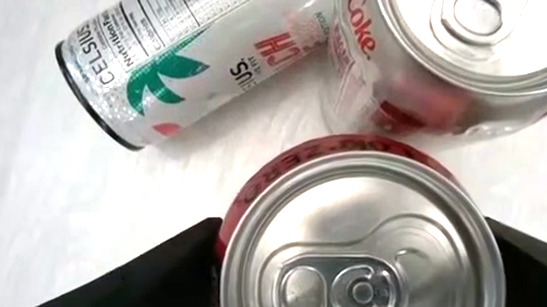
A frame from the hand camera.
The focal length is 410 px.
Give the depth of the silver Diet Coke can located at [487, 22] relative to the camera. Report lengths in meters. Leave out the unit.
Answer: 0.081
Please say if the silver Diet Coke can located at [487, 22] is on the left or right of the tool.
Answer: right
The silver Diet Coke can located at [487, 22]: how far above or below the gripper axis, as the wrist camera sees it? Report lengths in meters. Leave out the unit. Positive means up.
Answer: +0.055
